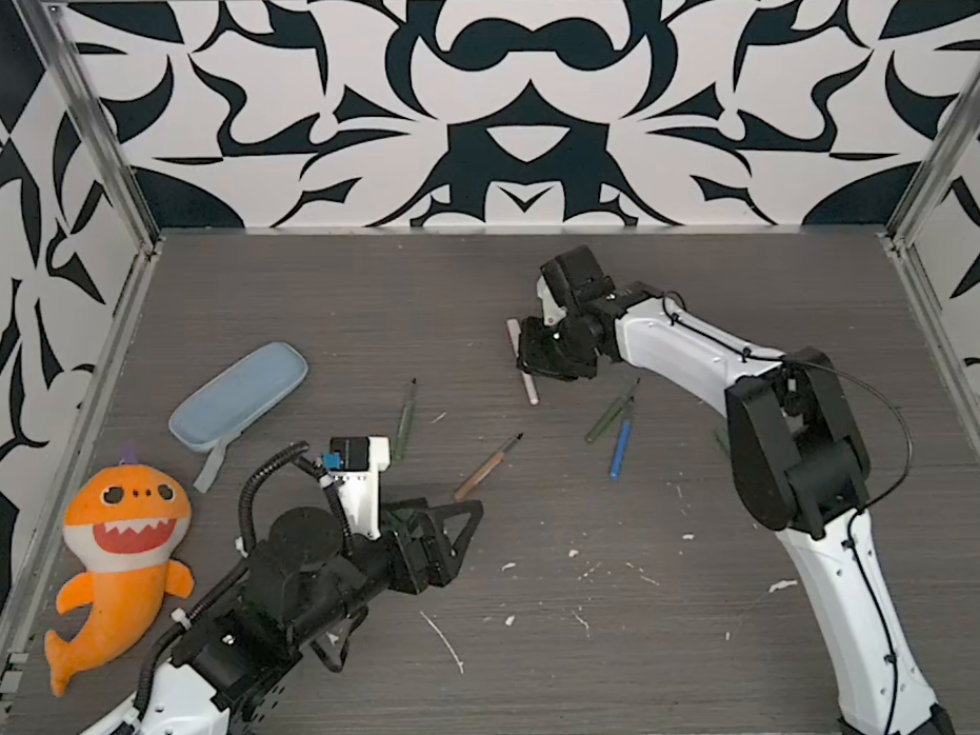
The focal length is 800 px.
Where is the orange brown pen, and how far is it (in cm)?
(495, 459), 98.1 cm
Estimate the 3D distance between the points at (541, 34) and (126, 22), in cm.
53.8
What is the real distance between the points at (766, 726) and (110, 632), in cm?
66.9
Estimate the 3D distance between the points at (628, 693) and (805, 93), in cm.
82.2
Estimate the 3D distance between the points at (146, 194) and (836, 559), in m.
1.084
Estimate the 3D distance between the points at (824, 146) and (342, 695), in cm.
98.7
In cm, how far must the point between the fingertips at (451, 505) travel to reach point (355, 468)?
13.0
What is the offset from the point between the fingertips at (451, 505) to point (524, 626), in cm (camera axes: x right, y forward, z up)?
7.6, 7.0, -14.6
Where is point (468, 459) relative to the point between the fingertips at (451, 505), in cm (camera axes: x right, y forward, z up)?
1.2, 19.2, 1.2
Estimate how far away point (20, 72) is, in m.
1.024
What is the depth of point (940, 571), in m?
0.899
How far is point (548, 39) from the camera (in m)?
1.045
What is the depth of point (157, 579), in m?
0.846
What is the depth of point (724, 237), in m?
1.257
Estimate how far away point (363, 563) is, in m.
0.691
